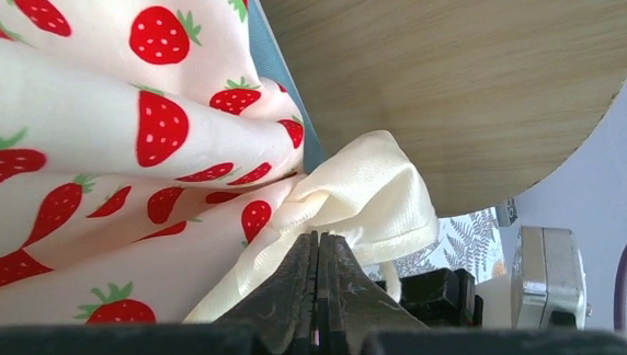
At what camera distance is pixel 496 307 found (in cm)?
23.6

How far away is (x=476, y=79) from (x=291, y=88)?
88 mm

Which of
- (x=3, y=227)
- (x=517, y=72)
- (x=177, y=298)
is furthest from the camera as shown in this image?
(x=517, y=72)

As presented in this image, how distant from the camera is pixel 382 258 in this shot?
194mm

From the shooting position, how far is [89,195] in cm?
11.5

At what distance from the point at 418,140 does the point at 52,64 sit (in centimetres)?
19.3

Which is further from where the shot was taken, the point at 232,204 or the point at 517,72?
the point at 517,72

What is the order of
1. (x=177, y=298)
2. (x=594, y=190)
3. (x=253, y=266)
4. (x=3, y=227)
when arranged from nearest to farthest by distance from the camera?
(x=3, y=227)
(x=177, y=298)
(x=253, y=266)
(x=594, y=190)

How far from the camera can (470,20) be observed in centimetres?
19.1

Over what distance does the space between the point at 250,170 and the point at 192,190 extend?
1.29 inches

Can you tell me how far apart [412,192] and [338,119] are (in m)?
0.089

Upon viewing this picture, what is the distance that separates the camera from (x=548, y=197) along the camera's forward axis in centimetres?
63.8

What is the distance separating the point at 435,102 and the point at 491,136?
31mm

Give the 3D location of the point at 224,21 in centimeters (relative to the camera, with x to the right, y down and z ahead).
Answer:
(-2.5, -4.3, 13.2)

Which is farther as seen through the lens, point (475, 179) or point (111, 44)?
point (475, 179)

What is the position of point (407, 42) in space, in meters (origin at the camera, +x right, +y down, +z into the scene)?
(0.043, -0.062, 0.216)

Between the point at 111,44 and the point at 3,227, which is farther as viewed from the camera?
the point at 111,44

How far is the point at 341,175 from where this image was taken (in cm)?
18.0

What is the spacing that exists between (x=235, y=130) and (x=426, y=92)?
128 millimetres

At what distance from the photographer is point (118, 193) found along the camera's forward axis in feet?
0.453

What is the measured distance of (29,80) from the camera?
2.68 inches

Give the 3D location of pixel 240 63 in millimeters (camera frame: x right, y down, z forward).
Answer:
(-21, -33, 138)

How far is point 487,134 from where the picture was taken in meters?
0.215
